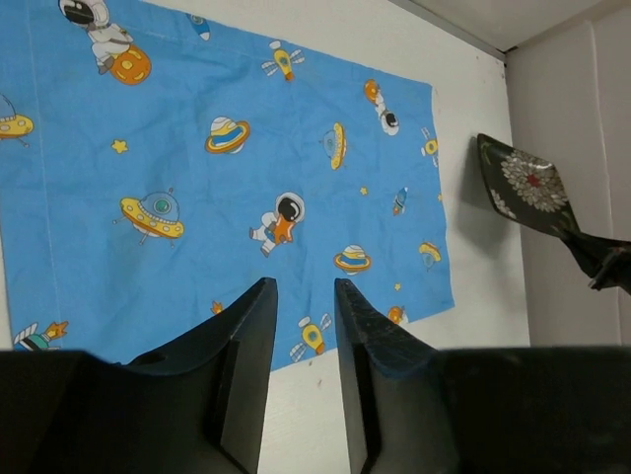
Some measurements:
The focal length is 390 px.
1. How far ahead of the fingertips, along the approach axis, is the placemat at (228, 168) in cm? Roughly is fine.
22 cm
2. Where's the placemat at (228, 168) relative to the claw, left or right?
Left
